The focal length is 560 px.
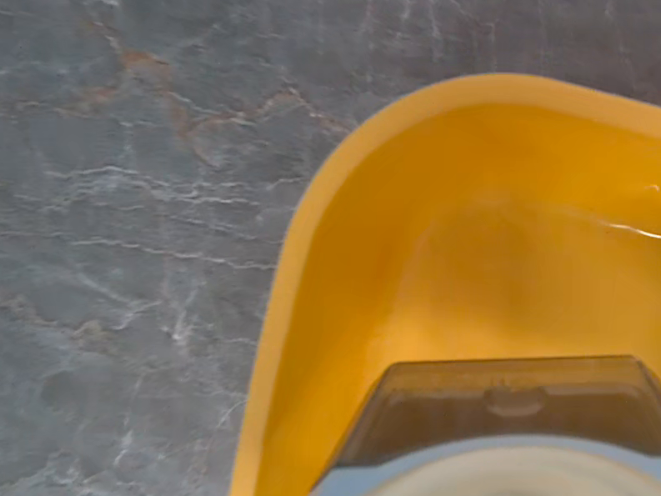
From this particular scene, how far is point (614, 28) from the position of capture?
169mm

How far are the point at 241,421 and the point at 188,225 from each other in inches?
2.46

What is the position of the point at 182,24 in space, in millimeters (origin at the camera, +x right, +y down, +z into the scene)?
(-42, -65, 210)

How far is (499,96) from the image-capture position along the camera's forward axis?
0.115 metres

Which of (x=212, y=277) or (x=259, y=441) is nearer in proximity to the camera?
(x=259, y=441)

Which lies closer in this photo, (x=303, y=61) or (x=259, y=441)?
(x=259, y=441)

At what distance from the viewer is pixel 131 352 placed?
0.213m

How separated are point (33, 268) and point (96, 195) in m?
0.031

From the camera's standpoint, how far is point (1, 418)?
0.741 ft

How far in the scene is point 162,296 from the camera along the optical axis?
0.691 ft

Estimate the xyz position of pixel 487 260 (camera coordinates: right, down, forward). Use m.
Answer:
(0.049, 0.003, 0.174)

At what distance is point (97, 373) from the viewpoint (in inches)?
8.53

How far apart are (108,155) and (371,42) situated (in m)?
0.091

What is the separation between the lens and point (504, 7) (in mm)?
180

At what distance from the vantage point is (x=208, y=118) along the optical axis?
8.16 inches

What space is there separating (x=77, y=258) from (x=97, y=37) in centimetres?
6.6

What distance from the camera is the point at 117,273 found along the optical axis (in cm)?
21.5

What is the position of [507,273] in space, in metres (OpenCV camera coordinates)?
(0.056, 0.007, 0.172)

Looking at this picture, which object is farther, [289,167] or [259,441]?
[289,167]

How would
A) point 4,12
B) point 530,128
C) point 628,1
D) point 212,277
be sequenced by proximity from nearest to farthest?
point 530,128 < point 628,1 < point 212,277 < point 4,12

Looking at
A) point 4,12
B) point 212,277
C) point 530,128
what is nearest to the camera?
point 530,128

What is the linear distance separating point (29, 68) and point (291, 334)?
0.469ft
